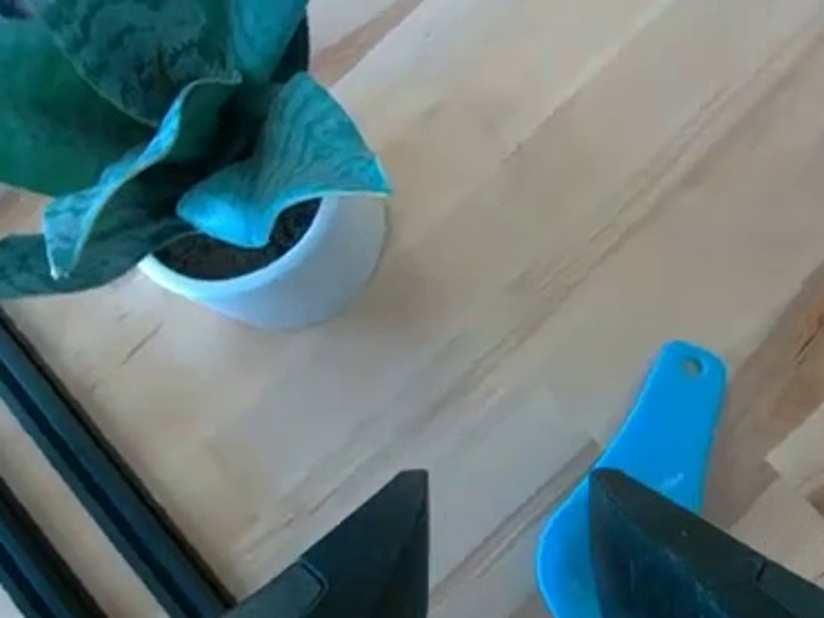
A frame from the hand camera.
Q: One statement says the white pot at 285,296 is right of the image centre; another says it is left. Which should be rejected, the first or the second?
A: the first
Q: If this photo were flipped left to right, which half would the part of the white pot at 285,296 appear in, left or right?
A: right
